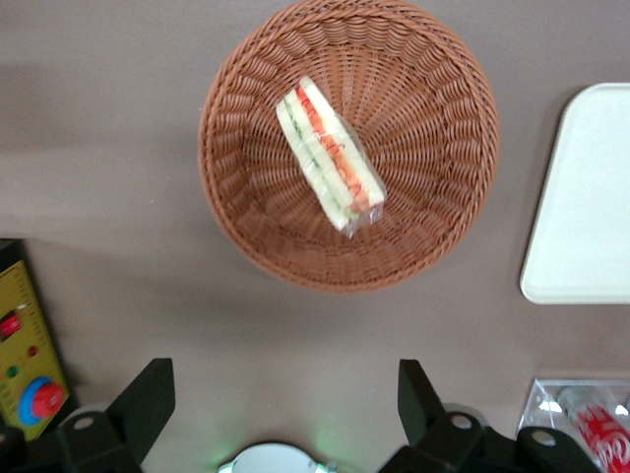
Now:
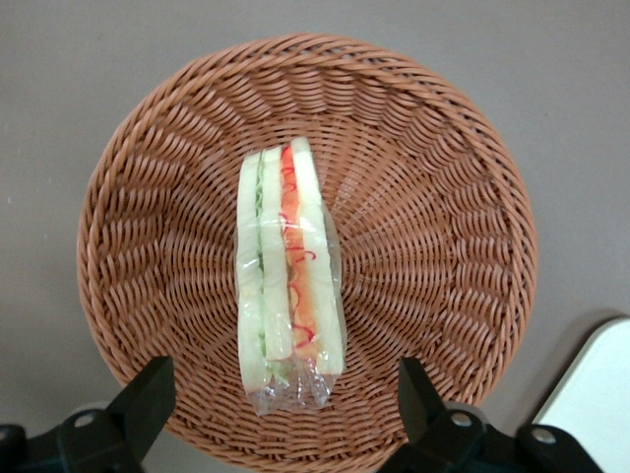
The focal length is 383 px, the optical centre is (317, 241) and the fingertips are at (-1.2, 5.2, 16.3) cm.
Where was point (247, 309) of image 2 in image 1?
[320, 190]
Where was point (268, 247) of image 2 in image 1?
[315, 153]
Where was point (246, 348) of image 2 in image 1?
[329, 209]
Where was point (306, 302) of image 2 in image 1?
[349, 172]
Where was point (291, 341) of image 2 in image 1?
[350, 195]
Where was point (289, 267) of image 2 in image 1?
[333, 158]
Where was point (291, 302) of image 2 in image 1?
[342, 175]
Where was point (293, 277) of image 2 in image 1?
[337, 162]
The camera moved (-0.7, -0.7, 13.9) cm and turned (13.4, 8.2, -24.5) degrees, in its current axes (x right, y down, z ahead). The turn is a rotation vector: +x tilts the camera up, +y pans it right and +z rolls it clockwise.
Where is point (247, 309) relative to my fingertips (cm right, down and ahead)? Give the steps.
Match in image 1: (320, 190)
Lens distortion: small
Without the rotation = (320, 190) rotated by (-13.4, -8.2, 24.5) degrees = (268, 272)
Shift in y = 272 - 309 = -37 px
Pixels from centre = 272 - 241 = 31 px
Depth = (focal length · move down - pixels from centre · move ahead) / shift = (383 · (-0.7) - 31 · 13.9) / (-37) = (-268.1 - 430.9) / (-37) = -699 / (-37) = 18.9 cm
Right of the camera = (x - centre x) · depth / focal length = (247 - 317) · 18.9 / 383 = -3.5 cm
Down from the camera = (y - centre y) · depth / focal length = (309 - 241) · 18.9 / 383 = 3.4 cm
Offset = (right, down, depth) - fingertips = (-3.5, 3.4, 18.9) - (-1.2, 5.2, 16.3) = (-2.3, -1.8, 2.6) cm
Would closing now pinch that exact spot? no
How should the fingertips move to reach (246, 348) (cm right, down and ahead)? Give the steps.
Match in image 1: (329, 209)
Lens distortion: small
Without the rotation = (329, 209) rotated by (-13.4, -8.2, 24.5) degrees = (269, 293)
Shift in y = 293 - 348 = -55 px
Pixels from centre = 293 - 241 = 52 px
Depth = (focal length · move down - pixels from centre · move ahead) / shift = (383 · (-0.7) - 52 · 13.9) / (-55) = (-268.1 - 722.8) / (-55) = -990.9 / (-55) = 18.0 cm
Right of the camera = (x - centre x) · depth / focal length = (246 - 317) · 18.0 / 383 = -3.3 cm
Down from the camera = (y - centre y) · depth / focal length = (348 - 241) · 18.0 / 383 = 5.0 cm
Offset = (right, down, depth) - fingertips = (-3.3, 5.0, 18.0) - (-1.2, 5.2, 16.3) = (-2.1, -0.2, 1.7) cm
Would closing now pinch that exact spot? no
